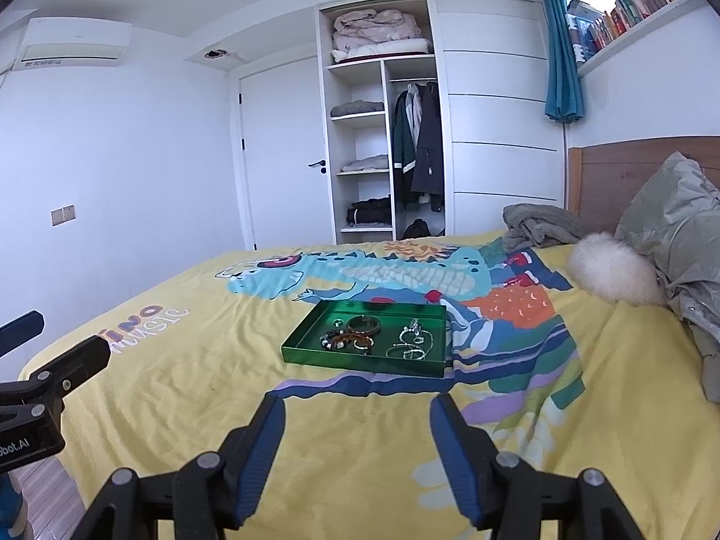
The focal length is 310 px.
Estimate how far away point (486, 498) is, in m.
0.070
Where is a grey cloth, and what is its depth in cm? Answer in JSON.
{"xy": [530, 224], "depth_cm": 90.3}
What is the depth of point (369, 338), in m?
0.631
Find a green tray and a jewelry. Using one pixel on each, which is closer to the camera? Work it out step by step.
Green tray: at (301, 348), depth ≈ 56.4 cm
Jewelry: at (366, 325), depth ≈ 68.9 cm
Compare the depths: 56.4 < 68.9
Answer: green tray
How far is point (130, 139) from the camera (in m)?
1.428
